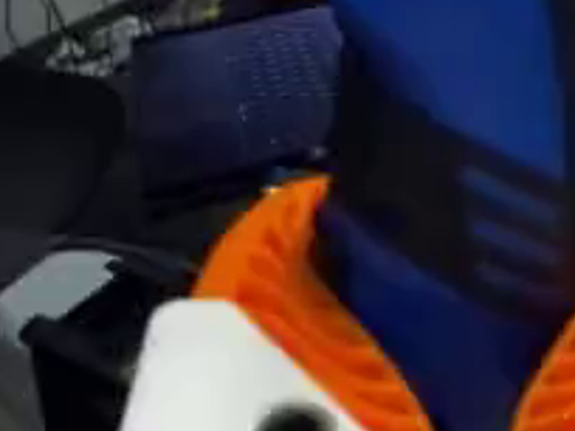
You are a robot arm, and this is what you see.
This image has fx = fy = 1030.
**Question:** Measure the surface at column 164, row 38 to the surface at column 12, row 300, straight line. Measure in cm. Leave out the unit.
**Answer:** 76.9

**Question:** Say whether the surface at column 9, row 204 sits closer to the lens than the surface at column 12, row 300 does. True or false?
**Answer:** false

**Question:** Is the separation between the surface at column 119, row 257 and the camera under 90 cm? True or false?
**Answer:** true

